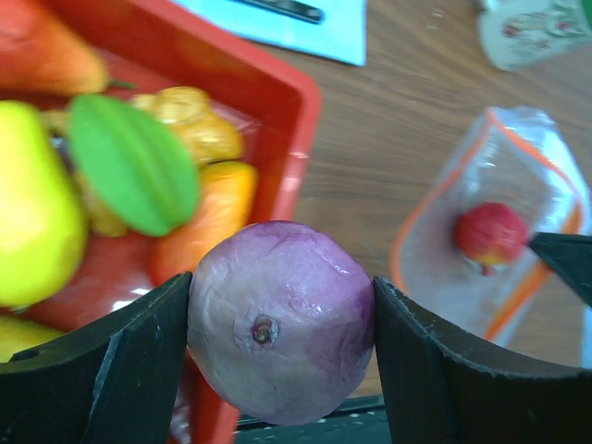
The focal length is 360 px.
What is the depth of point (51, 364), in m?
0.062
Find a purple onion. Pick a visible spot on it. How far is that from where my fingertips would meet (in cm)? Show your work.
Where the fingertips would meet: pixel (282, 284), depth ≈ 14.8 cm
Purple onion: pixel (280, 332), depth ≈ 11.1 cm
Forward = object depth − fingertip depth = 11.1 − 14.8 = -3.7 cm
Right of the fingertips ≈ 0.2 cm
Down from the fingertips ≈ 0.9 cm
Distance = √(forward² + right² + down²) = √((-3.7)² + 0.2² + 0.9²) = 3.8 cm
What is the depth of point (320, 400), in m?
0.114
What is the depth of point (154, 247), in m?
0.252
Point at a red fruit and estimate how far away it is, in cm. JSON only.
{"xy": [490, 231], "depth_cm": 36.3}
